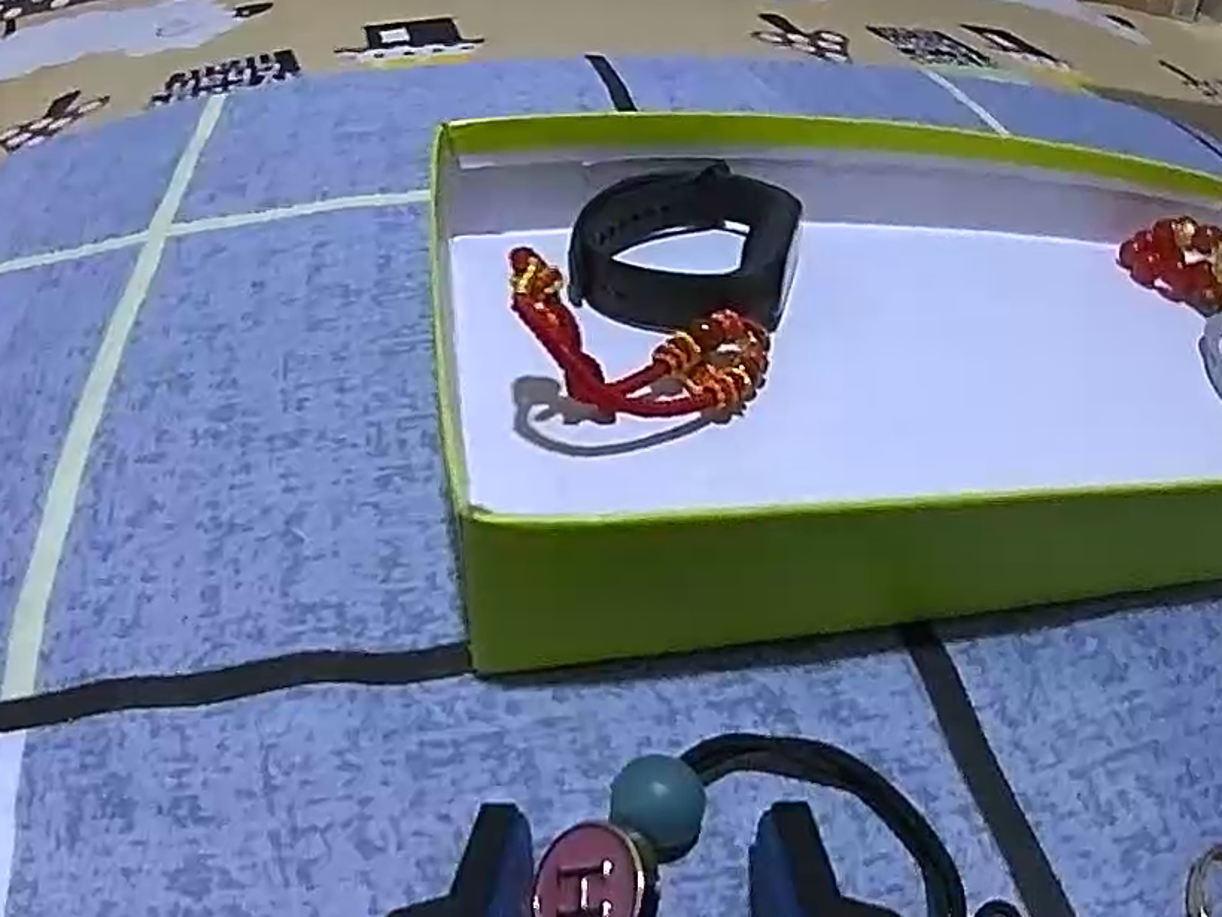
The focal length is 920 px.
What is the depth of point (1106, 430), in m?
0.199
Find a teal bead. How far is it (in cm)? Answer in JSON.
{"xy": [656, 796], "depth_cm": 12.4}
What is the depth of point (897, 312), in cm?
22.1
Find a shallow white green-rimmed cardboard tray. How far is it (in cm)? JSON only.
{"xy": [988, 421], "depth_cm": 19.6}
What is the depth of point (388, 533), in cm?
16.3
